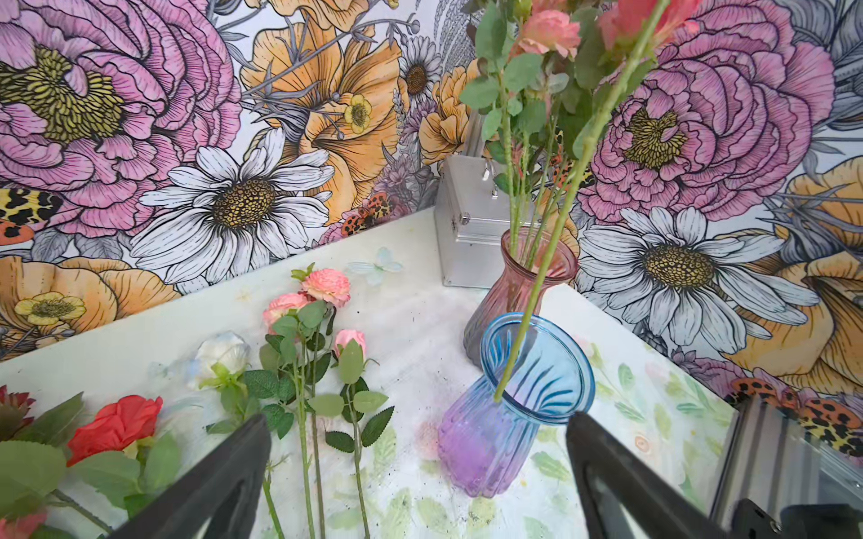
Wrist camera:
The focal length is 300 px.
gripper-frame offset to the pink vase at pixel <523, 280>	126mm right, 101mm down, 263mm forward
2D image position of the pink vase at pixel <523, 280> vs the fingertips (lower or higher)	higher
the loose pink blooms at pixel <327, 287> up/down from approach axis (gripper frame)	163mm down
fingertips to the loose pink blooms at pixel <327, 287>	412mm
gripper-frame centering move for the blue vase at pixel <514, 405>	71mm right, 111mm down
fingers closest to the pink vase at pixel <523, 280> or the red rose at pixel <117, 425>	the pink vase
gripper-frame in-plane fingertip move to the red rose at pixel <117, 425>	340mm left, 217mm down
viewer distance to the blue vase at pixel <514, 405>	234mm
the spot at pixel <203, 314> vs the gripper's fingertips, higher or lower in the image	higher
